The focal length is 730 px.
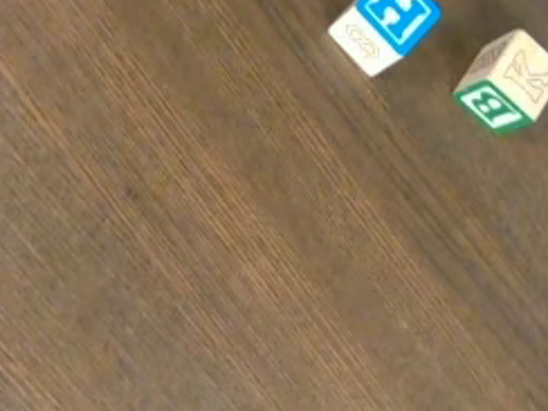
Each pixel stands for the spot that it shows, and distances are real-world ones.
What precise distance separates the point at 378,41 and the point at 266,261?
0.104m

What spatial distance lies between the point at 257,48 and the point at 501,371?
18.7cm

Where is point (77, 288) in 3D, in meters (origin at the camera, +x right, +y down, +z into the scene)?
(-0.079, 0.033, 0.289)

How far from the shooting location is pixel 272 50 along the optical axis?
326mm

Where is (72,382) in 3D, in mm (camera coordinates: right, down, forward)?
(-80, 71, 284)

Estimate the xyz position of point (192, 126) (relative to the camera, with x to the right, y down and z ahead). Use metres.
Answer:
(-0.035, -0.033, 0.311)

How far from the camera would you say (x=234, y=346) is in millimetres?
306

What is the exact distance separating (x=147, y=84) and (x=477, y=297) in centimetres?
17.9

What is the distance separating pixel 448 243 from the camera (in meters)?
0.342

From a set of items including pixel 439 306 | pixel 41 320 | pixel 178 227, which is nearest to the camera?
pixel 41 320

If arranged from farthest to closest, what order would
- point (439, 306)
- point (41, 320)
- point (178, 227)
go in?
point (439, 306), point (178, 227), point (41, 320)

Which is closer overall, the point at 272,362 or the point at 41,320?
the point at 41,320

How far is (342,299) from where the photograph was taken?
323mm

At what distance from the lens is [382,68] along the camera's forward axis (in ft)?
1.068

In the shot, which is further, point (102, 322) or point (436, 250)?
point (436, 250)

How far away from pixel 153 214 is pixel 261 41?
9.1 centimetres

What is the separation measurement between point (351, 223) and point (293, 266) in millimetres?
34

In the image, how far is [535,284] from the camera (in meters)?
0.353

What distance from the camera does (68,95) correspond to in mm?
297

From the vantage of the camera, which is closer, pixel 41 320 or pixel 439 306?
pixel 41 320

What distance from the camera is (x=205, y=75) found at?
31.6 centimetres

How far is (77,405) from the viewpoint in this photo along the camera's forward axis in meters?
0.284

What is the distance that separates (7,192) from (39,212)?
0.047ft
